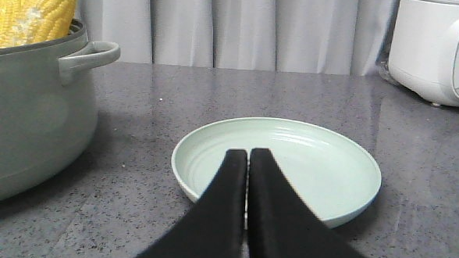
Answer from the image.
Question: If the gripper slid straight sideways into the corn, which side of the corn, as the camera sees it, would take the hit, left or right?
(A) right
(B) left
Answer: A

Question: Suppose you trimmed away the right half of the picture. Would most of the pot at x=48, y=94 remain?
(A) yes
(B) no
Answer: A

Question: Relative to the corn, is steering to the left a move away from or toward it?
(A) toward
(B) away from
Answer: A

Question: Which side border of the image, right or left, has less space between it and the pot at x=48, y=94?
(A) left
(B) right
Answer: A

